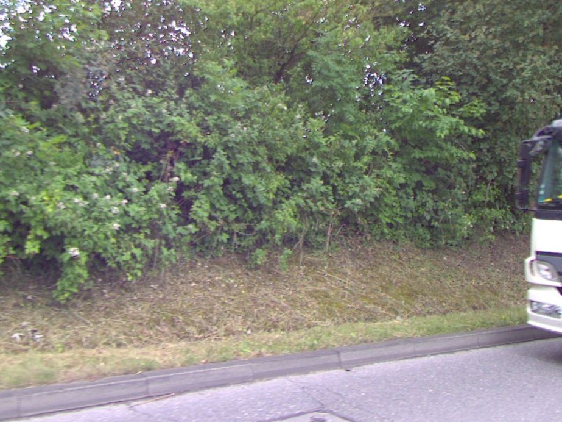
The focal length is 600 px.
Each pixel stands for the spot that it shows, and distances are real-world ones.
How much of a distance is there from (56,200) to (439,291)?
5.86m

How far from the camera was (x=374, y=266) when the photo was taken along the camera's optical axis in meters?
9.44

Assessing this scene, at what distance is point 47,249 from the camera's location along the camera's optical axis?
6245 millimetres

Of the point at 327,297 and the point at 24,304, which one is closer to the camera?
the point at 24,304

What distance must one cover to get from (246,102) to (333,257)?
2.55 m

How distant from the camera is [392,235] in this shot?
1046cm

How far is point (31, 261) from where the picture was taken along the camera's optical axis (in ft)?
21.5

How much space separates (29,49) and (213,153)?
8.48 ft

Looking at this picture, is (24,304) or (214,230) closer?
(24,304)

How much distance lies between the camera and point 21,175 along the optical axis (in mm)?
6135

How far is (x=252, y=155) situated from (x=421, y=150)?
3.27 meters

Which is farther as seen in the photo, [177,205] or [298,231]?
[298,231]

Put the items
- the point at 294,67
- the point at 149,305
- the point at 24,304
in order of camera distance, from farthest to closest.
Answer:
1. the point at 294,67
2. the point at 149,305
3. the point at 24,304

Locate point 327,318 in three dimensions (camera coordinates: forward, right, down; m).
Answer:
(7.67, 0.55, 1.28)

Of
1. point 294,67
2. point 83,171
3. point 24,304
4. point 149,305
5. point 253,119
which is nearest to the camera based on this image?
point 24,304

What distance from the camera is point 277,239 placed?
900 centimetres

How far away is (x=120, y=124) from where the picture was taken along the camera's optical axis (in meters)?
7.35

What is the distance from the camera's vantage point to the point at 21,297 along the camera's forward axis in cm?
608

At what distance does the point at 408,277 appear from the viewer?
9.51 m

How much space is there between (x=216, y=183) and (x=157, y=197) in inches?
50.7

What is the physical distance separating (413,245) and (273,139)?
3.35 m

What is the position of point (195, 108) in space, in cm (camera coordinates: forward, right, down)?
(802, -117, -132)

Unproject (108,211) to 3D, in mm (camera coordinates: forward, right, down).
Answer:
(6533, -1931, 2)
